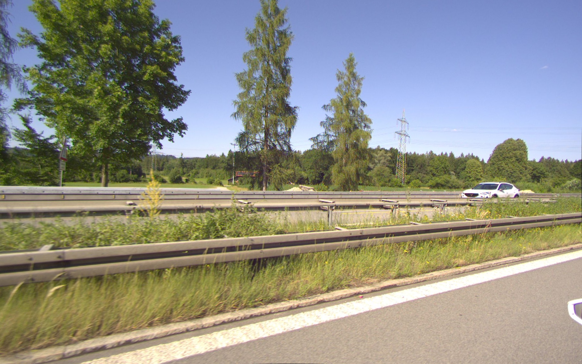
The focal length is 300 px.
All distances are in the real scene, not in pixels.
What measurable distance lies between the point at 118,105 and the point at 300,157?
12.6 meters

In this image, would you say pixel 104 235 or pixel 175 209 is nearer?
pixel 104 235

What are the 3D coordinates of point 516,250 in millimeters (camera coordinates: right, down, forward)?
(4948, 1400, 6607)

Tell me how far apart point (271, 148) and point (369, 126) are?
9570 millimetres

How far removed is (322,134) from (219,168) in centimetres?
1051

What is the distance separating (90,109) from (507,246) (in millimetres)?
17788

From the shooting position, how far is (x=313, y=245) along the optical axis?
4505 mm

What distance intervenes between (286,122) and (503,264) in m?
17.0

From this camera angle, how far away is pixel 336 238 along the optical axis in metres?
4.87

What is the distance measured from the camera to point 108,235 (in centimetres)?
386

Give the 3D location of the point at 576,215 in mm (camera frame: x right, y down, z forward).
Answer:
(9266, 971, 9778)

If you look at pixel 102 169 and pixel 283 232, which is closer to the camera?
pixel 283 232

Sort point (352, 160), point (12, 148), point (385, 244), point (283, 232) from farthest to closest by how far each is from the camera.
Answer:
point (352, 160)
point (12, 148)
point (385, 244)
point (283, 232)

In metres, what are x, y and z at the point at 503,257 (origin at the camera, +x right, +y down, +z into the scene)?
(4.32, 1.45, 6.11)

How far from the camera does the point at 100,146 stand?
1545cm

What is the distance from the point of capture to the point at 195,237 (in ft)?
13.5

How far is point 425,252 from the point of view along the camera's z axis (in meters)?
5.61

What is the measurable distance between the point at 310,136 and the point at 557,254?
75.5ft

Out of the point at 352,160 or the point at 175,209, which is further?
the point at 352,160

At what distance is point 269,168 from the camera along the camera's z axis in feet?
76.8

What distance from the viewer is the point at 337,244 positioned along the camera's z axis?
476 centimetres

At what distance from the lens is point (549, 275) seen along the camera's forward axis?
5.19 meters

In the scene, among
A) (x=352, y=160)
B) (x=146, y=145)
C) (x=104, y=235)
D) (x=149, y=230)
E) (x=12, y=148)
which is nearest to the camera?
(x=104, y=235)
